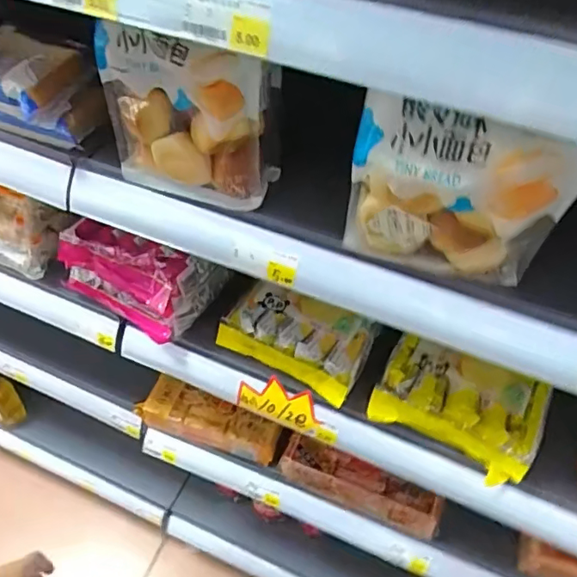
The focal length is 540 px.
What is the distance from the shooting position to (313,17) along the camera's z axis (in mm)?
320

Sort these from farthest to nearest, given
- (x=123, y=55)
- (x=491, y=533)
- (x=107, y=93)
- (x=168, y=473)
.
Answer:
(x=168, y=473), (x=491, y=533), (x=107, y=93), (x=123, y=55)

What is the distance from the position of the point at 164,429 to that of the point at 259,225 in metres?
0.530

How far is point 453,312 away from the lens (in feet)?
1.442

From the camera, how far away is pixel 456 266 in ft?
1.417

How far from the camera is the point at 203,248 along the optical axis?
48.2 cm

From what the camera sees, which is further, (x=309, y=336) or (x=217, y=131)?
(x=309, y=336)

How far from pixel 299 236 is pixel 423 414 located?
262 millimetres

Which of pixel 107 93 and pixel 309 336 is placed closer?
pixel 107 93

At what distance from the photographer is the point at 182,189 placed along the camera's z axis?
0.491m

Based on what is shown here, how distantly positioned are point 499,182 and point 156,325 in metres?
0.446

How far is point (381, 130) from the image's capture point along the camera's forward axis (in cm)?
34.7

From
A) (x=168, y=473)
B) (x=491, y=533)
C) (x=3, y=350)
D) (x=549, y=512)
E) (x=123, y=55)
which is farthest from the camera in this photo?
(x=168, y=473)

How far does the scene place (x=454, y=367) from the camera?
61.7cm

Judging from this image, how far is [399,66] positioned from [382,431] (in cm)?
41.3

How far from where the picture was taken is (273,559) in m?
1.129

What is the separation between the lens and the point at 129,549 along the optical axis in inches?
51.69

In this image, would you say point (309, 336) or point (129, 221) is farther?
point (309, 336)

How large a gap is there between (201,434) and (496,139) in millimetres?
676

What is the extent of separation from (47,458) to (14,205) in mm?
778

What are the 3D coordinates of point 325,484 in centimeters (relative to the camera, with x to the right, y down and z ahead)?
(5.6, 29.5, 81.7)

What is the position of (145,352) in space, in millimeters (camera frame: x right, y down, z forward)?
(-187, 83, 703)

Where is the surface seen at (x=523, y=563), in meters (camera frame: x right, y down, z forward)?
(0.327, 0.384, 0.764)
